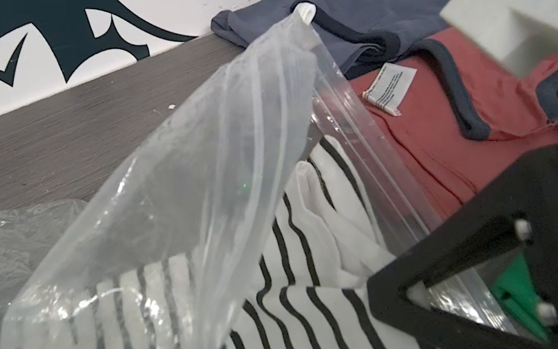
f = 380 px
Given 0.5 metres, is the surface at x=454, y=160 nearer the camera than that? Yes.
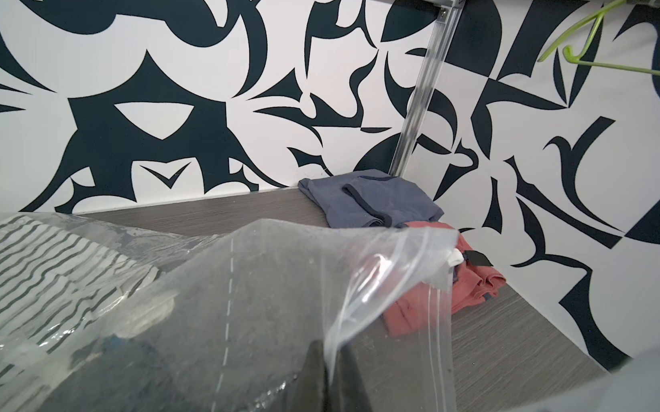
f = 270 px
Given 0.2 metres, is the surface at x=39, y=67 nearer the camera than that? No.
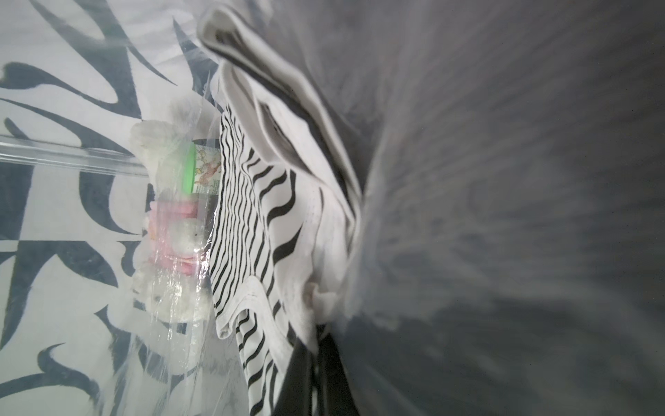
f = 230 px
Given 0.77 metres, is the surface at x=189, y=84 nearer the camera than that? Yes.
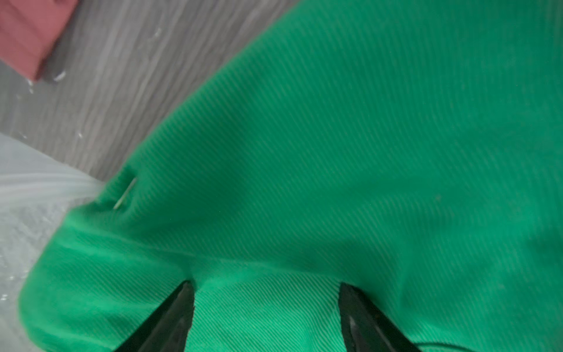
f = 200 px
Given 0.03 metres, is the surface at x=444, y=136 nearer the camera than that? No.
